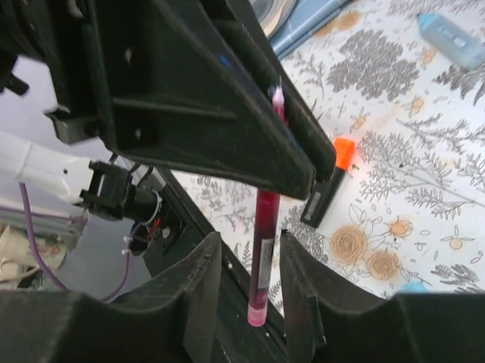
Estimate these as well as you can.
If the arm must stay on the far side of the thin magenta pen at (x=267, y=205) from the light blue pen at (x=466, y=51), which side of the thin magenta pen at (x=267, y=205) should it be on, left or right?
=> left
If the camera pans right, will the orange cap at (x=344, y=146) drift toward the middle of the frame?
=> yes
Does the thin magenta pen at (x=267, y=205) fall short of being as close to the camera as the orange cap at (x=344, y=146)?
=> no
To slide the orange cap at (x=344, y=146) away from the light blue pen at (x=466, y=51), which way should I push it, left or right, from the camera's view?
=> left
Turn the image a quarter turn anticlockwise: which of the orange cap at (x=344, y=146) or the light blue pen at (x=466, y=51) is then nearer the right-hand edge?
=> the orange cap
If a second camera were placed far out along the first camera's view direction, facing back at it, which object would it see as closer, the light blue pen at (x=466, y=51) or the thin magenta pen at (x=267, y=205)?
=> the light blue pen
